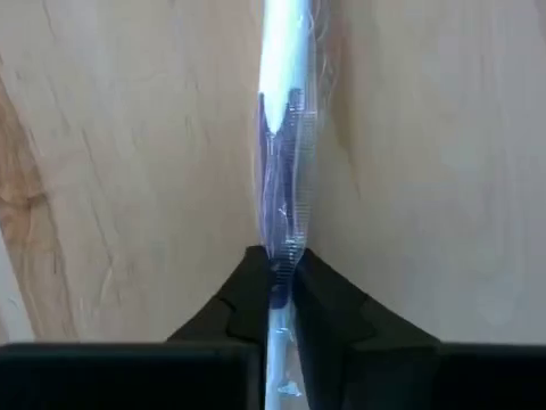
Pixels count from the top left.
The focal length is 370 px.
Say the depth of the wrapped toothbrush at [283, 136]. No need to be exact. roughly 90 millimeters
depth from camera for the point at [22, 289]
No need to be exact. roughly 84 millimeters
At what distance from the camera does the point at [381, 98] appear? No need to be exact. roughly 92 millimeters
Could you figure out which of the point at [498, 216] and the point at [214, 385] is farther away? the point at [498, 216]
